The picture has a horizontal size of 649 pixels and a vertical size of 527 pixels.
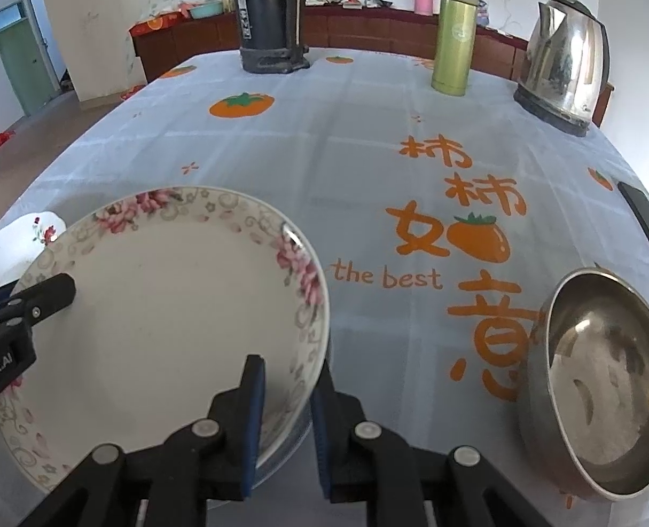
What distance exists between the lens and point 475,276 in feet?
0.70

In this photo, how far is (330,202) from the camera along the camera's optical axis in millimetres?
260

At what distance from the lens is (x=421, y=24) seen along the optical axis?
1.59m

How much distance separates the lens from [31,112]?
3.36m

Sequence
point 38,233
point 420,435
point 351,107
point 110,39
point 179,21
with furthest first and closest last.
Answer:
point 110,39, point 179,21, point 351,107, point 38,233, point 420,435

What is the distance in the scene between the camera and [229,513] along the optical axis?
118 millimetres

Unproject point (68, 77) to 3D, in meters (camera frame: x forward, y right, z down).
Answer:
(3.607, -4.187, -3.347)

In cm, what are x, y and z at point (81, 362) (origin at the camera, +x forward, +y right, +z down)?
(13.1, -12.7, 5.1)

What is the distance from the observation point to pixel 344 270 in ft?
0.71

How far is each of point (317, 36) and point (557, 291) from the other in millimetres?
2255

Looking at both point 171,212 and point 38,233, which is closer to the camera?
point 171,212

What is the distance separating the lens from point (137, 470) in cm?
5.6

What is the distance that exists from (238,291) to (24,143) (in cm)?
461.6

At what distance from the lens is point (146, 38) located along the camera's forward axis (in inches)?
72.62

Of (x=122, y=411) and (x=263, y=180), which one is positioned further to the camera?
(x=263, y=180)

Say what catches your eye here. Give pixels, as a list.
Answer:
- steel bowl (608,384)

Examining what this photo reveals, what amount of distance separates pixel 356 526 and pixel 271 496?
0.04 metres

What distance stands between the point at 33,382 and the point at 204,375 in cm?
9.7
